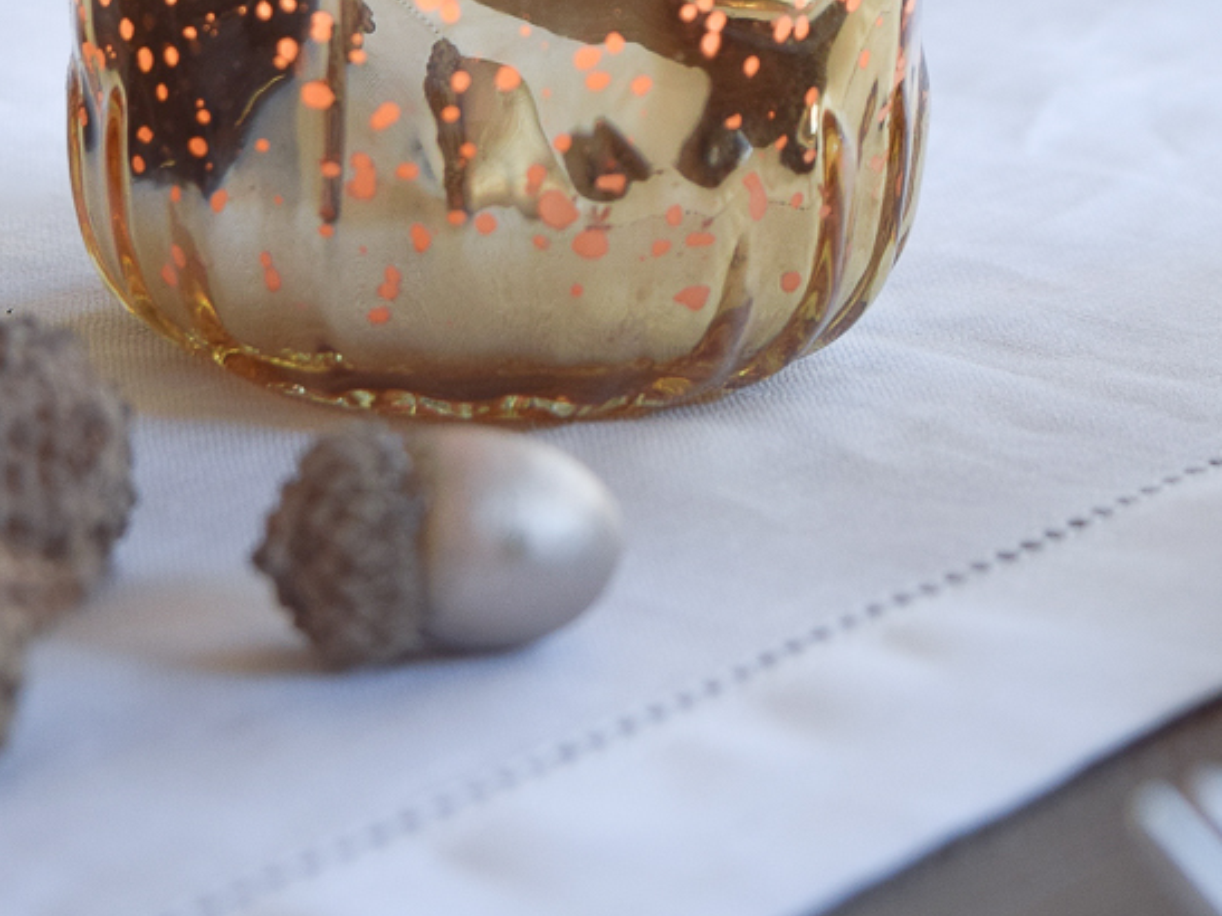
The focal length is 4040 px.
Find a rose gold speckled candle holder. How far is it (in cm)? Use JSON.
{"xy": [494, 23], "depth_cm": 39.6}
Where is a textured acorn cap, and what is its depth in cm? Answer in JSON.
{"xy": [12, 447], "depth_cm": 36.9}
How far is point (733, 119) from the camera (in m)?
0.402
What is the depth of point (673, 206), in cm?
40.0
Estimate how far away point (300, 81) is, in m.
0.399
